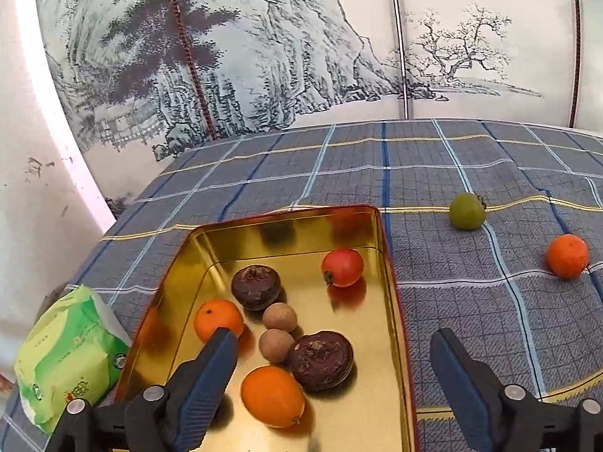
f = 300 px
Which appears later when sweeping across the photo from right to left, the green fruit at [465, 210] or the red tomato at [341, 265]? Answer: the red tomato
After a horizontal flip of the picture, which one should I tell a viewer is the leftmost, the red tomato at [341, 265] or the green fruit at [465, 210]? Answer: the green fruit
